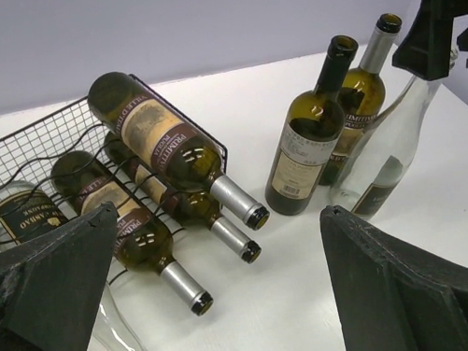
Question: From the camera's view, which way, left or right, would the gripper need to slide to meet the wine bottle located at <361, 98>?
Answer: Right

Question: After turning this image 90 degrees to the right, is the wine bottle located at <361, 98> in the bottom or top half?
Answer: Bottom

